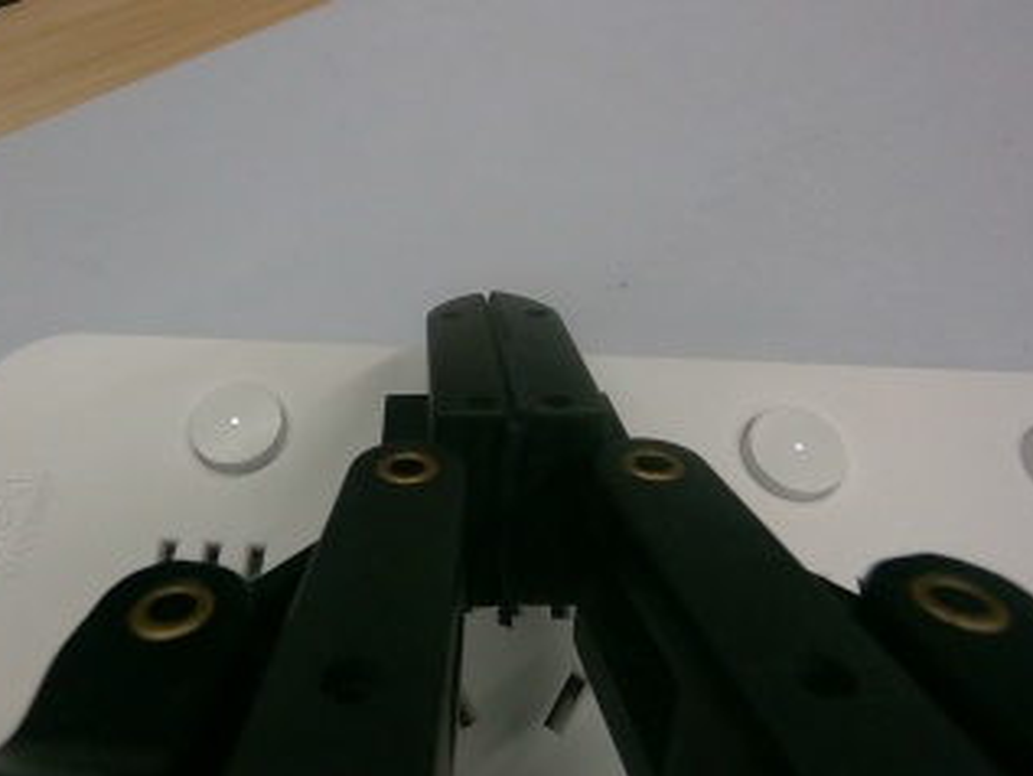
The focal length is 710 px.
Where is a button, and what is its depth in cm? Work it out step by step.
Pixel: (239, 425)
Edge pixels: (190, 428), (285, 428)
Span in pixels = 285 - 190 = 95 px
Actual span ≈ 1.4 cm
Depth = focal length * actual span / span in pixels = 710 * 1.4 / 95 = 10.5 cm
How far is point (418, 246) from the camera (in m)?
0.172
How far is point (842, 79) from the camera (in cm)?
20.2
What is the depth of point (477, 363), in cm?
9.1
